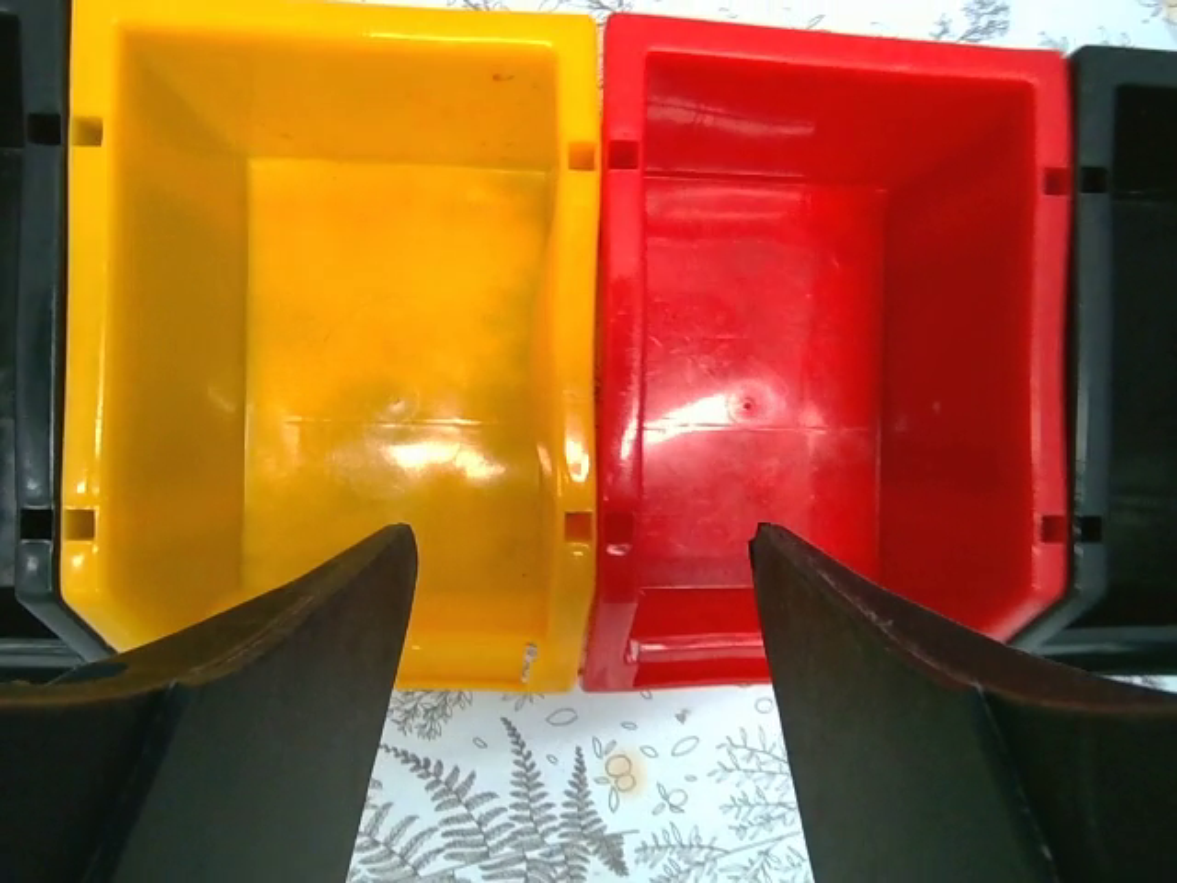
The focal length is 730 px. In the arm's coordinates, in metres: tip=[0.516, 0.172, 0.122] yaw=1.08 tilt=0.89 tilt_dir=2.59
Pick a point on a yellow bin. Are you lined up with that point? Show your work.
Yellow bin: pixel (333, 203)
Going straight down, the gripper lands at: (576, 531)
Gap right in the image ≈ -0.077 m
Gap up in the image ≈ 0.103 m
Image right, in the arm's axes = (cos(yaw), sin(yaw)) = (cos(1.08), sin(1.08)) = (0.471, 0.882)
Image up, in the arm's axes = (-sin(yaw), cos(yaw)) = (-0.882, 0.471)
Move = gap right × image right + gap up × image up = -0.077 × (0.471, 0.882) + 0.103 × (-0.882, 0.471) = (-0.127, -0.019) m
Target = tip + move = (0.516, 0.172) + (-0.127, -0.019) = (0.389, 0.153) m
Length of the move = √((-0.127)² + (-0.019)²) = 0.128 m
Lined up (within 0.02 m)? 0.128 ≥ 0.02, so no
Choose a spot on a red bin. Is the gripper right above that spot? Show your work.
Red bin: pixel (835, 210)
Going straight down, the gripper lands at: (576, 531)
Gap right in the image ≈ 0.096 m
Gap up in the image ≈ 0.105 m
Image right, in the arm's axes = (cos(yaw), sin(yaw)) = (cos(1.08), sin(1.08)) = (0.471, 0.882)
Image up, in the arm's axes = (-sin(yaw), cos(yaw)) = (-0.882, 0.471)
Move = gap right × image right + gap up × image up = 0.096 × (0.471, 0.882) + 0.105 × (-0.882, 0.471) = (-0.047, 0.134) m
Target = tip + move = (0.516, 0.172) + (-0.047, 0.134) = (0.469, 0.306) m
Length of the move = √((-0.047)² + 0.134²) = 0.142 m
Lined up (within 0.02 m)? 0.142 ≥ 0.02, so no
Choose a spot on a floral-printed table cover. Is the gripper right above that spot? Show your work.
Floral-printed table cover: pixel (664, 786)
Going straight down, the gripper lands at: (576, 531)
Gap right in the image ≈ 0.037 m
Gap up in the image ≈ -0.099 m
Image right, in the arm's axes = (cos(yaw), sin(yaw)) = (cos(1.08), sin(1.08)) = (0.471, 0.882)
Image up, in the arm's axes = (-sin(yaw), cos(yaw)) = (-0.882, 0.471)
Move = gap right × image right + gap up × image up = 0.037 × (0.471, 0.882) + (-0.099) × (-0.882, 0.471) = (0.105, -0.014) m
Target = tip + move = (0.516, 0.172) + (0.105, -0.014) = (0.621, 0.158) m
Length of the move = √(0.105² + (-0.014)²) = 0.106 m
Lined up (within 0.02 m)? 0.106 ≥ 0.02, so no
